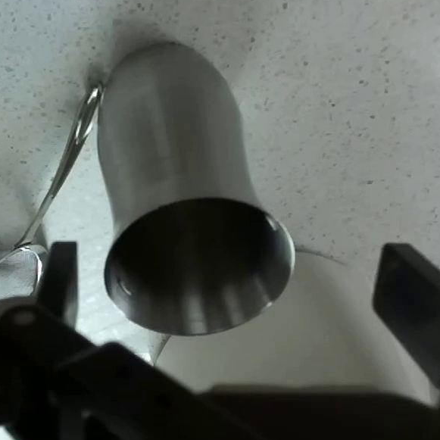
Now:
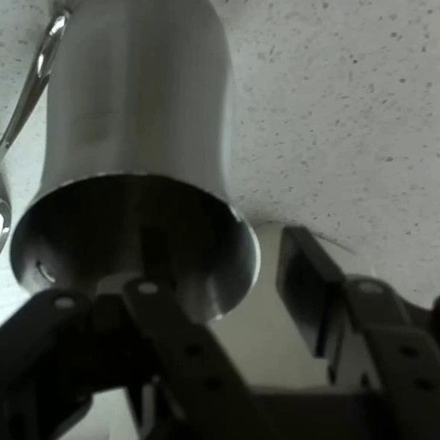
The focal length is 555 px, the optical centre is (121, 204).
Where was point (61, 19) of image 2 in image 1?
[95, 90]
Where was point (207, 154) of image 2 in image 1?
[245, 183]
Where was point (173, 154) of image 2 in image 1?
[222, 184]
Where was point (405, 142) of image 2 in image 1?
[380, 167]
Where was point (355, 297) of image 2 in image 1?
on the gripper
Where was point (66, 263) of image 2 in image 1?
[135, 278]
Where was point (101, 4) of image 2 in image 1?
[133, 76]
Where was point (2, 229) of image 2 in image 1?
[41, 273]
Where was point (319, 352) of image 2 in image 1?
on the gripper
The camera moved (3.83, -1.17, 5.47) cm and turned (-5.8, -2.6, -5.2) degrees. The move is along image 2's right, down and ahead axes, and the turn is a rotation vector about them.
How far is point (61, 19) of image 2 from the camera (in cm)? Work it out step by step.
Same point in image 1: (95, 90)
Lens distortion: small
Corrected for the turn = (95, 90) rotated by (5.8, 2.6, 5.2) degrees = (133, 29)
Parallax in x = 133 - 61 = 72 px
Pixels from centre = 133 - 121 = 12 px
Depth = (focal length * move right - pixels from centre * move ahead) / parallax = (555 * 3.83 - 12 * 5.47) / 72 = (2125.65 - 65.64) / 72 = 2060.01 / 72 = 28.6 cm
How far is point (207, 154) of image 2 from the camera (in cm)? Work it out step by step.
Same point in image 1: (245, 183)
Lens distortion: small
Corrected for the turn = (245, 183) rotated by (5.8, 2.6, 5.2) degrees = (277, 139)
Parallax in x = 277 - 207 = 70 px
Pixels from centre = 277 - 121 = 156 px
Depth = (focal length * move right - pixels from centre * move ahead) / parallax = (555 * 3.83 - 156 * 5.47) / 70 = (2125.65 - 853.32) / 70 = 1272.33 / 70 = 18.2 cm
